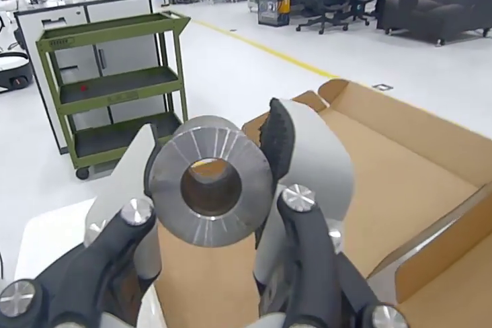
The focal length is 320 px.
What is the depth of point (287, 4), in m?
3.933
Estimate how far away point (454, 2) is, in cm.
271.2
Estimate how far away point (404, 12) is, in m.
3.037
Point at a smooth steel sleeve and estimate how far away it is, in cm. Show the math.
Location: (203, 208)
Edges: (166, 143), (256, 229)
Size in pixels = sqrt((256 - 166)^2 + (229 - 143)^2) = 124 px
True size: about 4.1 cm
Depth = focal length * true size / size in pixels = 320 * 4.1 / 124 = 10.6 cm
